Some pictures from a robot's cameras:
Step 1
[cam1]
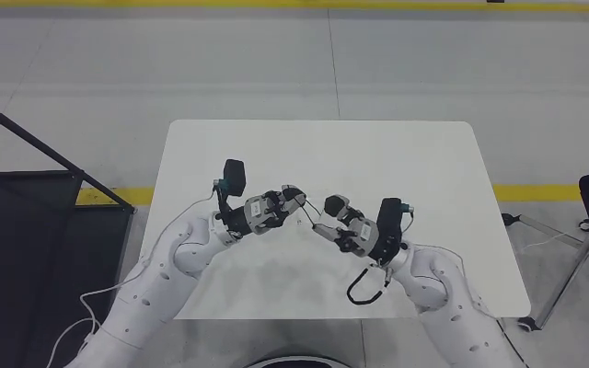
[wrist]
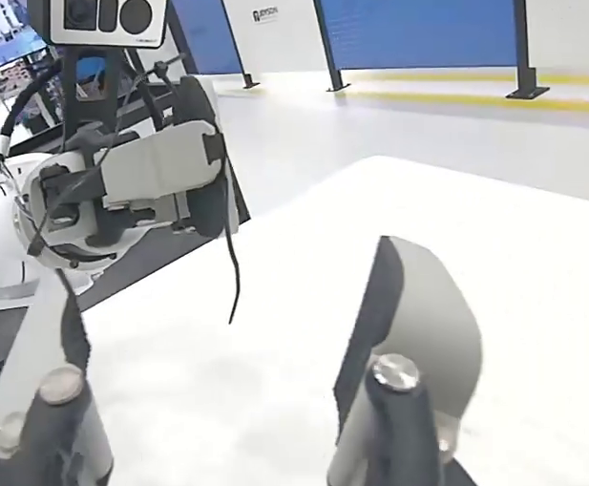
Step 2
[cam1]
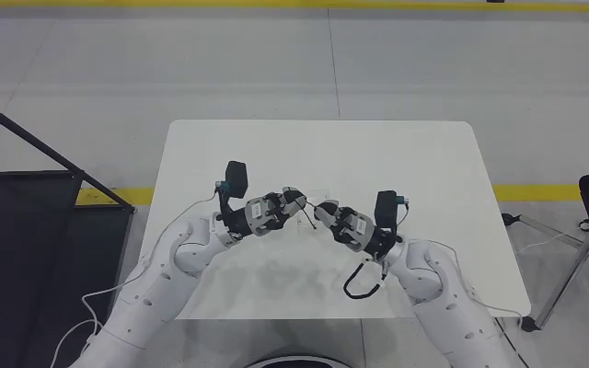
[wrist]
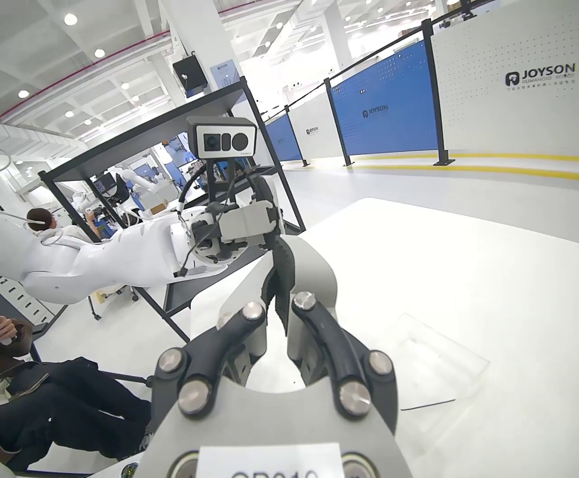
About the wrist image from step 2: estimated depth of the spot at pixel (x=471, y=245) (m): 0.36
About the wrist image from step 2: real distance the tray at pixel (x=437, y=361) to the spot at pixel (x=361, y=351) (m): 0.26
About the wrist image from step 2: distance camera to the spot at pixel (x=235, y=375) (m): 0.08
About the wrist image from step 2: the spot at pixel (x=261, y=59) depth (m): 4.28
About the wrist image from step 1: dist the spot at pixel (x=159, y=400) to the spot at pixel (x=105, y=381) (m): 0.07
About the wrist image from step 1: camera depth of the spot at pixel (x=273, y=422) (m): 0.35
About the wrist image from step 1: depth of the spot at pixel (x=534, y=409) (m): 0.32
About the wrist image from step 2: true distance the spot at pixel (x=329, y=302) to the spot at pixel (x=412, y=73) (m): 2.41
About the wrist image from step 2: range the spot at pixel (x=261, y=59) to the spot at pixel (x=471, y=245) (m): 5.44
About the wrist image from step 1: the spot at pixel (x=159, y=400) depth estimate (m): 0.38
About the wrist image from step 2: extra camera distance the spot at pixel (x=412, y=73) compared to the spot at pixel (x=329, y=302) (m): 1.62
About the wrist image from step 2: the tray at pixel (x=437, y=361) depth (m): 0.25
